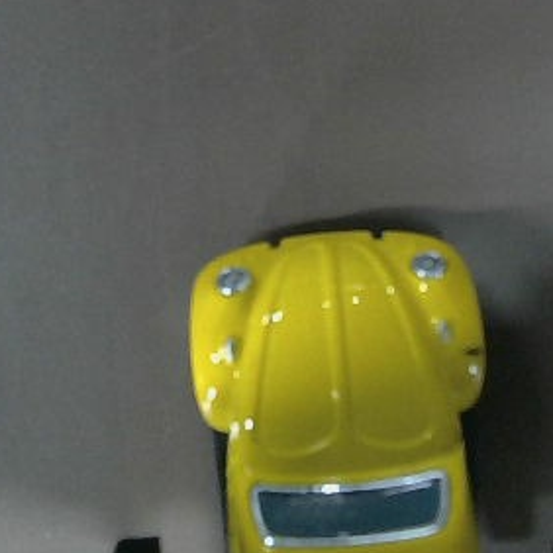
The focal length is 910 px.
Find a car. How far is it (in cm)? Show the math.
Pixel: (336, 340)
Endpoints: (223, 479), (466, 469)
Size in pixels = √((466 - 223)² + (479 - 469)²) = 243 px
Physical size ≈ 3.9 cm
Depth = focal length · physical size / size in pixels = 910 · 3.9 / 243 = 14.6 cm
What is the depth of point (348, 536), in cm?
13.9
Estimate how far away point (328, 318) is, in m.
0.146
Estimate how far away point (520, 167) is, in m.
0.164
